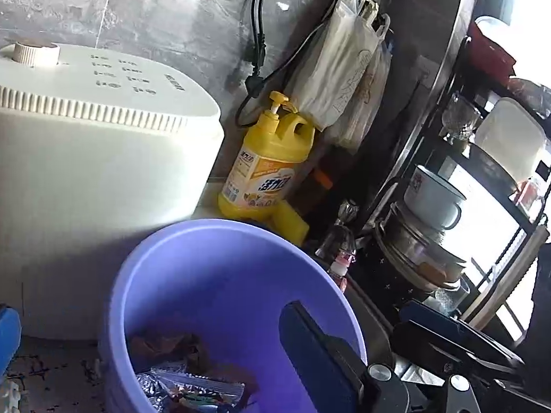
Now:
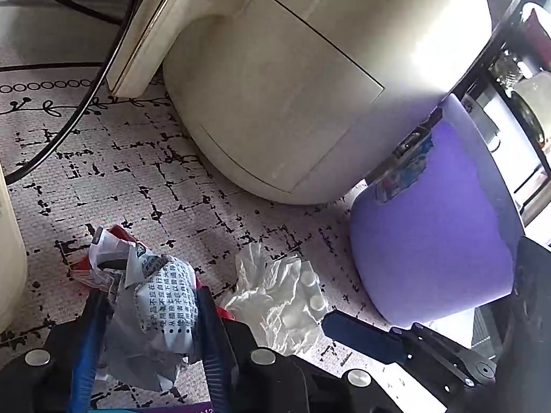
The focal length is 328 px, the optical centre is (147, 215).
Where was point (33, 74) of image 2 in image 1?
out of view
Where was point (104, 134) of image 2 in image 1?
out of view
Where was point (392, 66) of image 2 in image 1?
[14, 236]
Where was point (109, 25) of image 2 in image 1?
out of view
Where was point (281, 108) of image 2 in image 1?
out of view
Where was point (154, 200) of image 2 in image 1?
out of view
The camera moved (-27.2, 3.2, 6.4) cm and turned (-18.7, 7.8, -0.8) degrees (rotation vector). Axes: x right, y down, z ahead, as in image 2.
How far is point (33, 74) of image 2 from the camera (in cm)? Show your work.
In image 1: out of view, so can't triangulate
Depth ~ 24.5 cm
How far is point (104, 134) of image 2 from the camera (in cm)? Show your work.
In image 1: out of view, so can't triangulate
Depth ~ 23.4 cm
